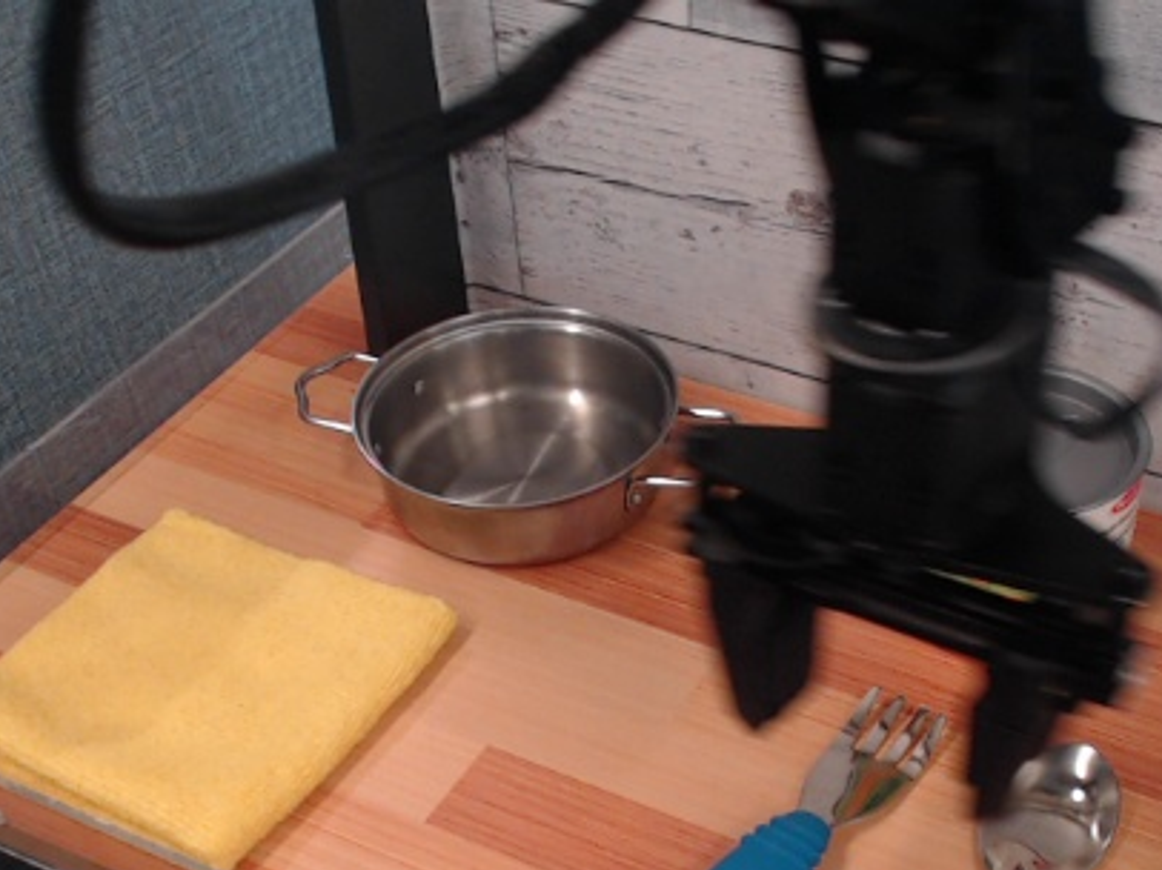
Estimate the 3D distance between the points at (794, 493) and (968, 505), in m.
0.036
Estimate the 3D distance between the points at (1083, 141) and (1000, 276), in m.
0.026
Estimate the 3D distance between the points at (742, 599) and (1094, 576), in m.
0.076
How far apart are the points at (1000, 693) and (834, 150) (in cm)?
11.1
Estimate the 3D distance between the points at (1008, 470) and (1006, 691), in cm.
4.5
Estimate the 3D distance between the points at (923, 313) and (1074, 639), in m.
0.075
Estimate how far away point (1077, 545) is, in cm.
33.5
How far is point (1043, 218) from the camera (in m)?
0.288
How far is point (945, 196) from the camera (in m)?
0.284
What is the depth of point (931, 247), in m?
0.292
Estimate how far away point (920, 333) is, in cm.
30.4
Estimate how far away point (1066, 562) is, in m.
0.331
